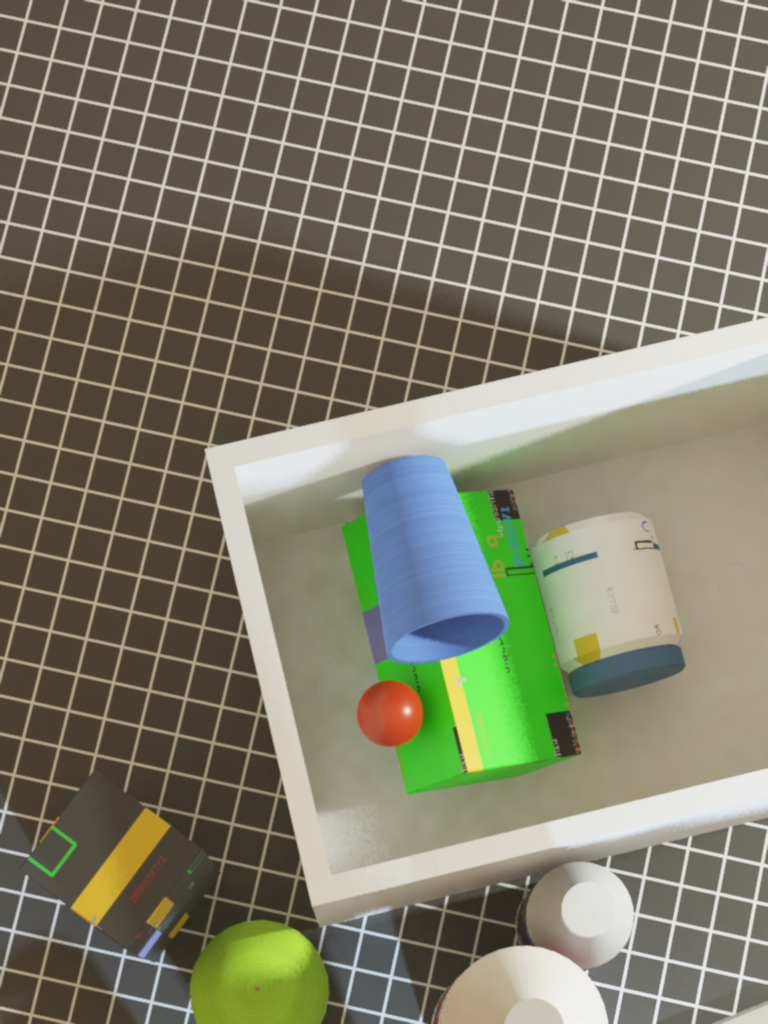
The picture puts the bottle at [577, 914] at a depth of 1.39 metres.
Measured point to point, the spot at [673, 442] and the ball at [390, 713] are 0.28 metres apart.
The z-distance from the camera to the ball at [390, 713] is 1.48 metres.
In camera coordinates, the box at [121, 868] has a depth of 1.39 metres.
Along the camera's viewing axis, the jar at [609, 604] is 1.53 metres out.
